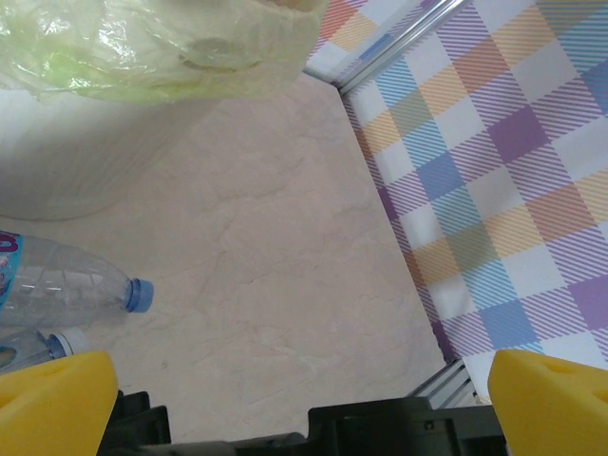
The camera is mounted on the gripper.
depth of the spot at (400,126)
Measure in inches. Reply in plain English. Approximately 36 inches.
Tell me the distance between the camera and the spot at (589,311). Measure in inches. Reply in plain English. Its depth is about 27 inches.
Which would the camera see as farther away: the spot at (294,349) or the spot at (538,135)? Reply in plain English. The spot at (538,135).
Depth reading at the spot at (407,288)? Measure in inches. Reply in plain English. I'd say 31 inches.
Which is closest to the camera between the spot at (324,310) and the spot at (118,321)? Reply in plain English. The closer one is the spot at (118,321).
